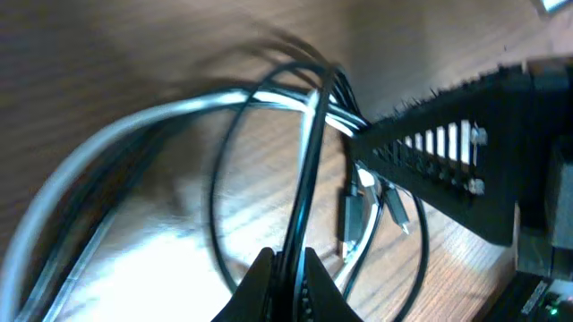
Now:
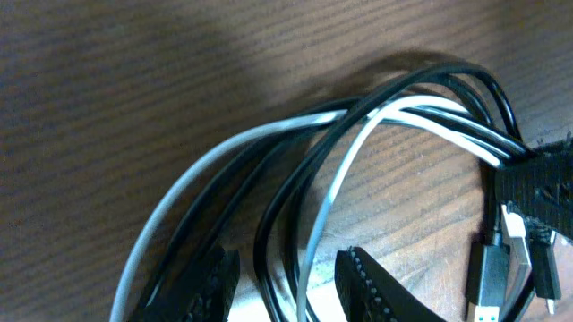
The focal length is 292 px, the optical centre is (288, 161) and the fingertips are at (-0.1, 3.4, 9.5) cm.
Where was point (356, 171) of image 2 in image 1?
[242, 142]
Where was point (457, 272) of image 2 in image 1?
[329, 219]
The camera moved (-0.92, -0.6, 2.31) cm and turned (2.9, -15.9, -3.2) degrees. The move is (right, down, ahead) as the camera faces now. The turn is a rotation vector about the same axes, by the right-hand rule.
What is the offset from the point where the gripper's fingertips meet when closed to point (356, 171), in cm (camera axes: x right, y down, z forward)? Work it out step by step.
Same point in image 1: (242, 142)
Lens distortion: small
Without the rotation = (242, 142) rotated by (-2.9, 15.9, 3.2) degrees = (324, 157)
Parallax in x = 324 − 356 = -32 px
Pixels from centre = 324 − 288 = 36 px
Depth = (focal length × move right − pixels from centre × move ahead) / parallax = (292 × (-0.92) − 36 × 2.31) / (-32) = (-268.64 − 83.16) / (-32) = -351.8 / (-32) = 11.0 cm
Right of the camera = (x − centre x) × depth / focal length = (356 − 288) × 11.0 / 292 = 2.6 cm
Down from the camera = (y − centre y) × depth / focal length = (171 − 161) × 11.0 / 292 = 0.4 cm
Offset = (right, down, depth) − fingertips = (2.6, 0.4, 11.0) − (-0.1, 3.4, 9.5) = (2.7, -3.0, 1.5) cm
Would the fingertips close on that exact spot? no
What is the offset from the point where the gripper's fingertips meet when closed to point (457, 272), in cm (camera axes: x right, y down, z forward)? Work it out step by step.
Same point in image 1: (329, 219)
Lens distortion: small
Without the rotation = (329, 219) rotated by (-2.9, 15.9, 3.2) degrees = (414, 245)
Parallax in x = 414 − 457 = -43 px
Pixels from centre = 414 − 288 = 126 px
Depth = (focal length × move right − pixels from centre × move ahead) / parallax = (292 × (-0.92) − 126 × 2.31) / (-43) = (-268.64 − 291.06) / (-43) = -559.7 / (-43) = 13.0 cm
Right of the camera = (x − centre x) × depth / focal length = (457 − 288) × 13.0 / 292 = 7.5 cm
Down from the camera = (y − centre y) × depth / focal length = (272 − 161) × 13.0 / 292 = 4.9 cm
Offset = (right, down, depth) − fingertips = (7.5, 4.9, 13.0) − (-0.1, 3.4, 9.5) = (7.6, 1.5, 3.5) cm
Would the fingertips close on that exact spot? no
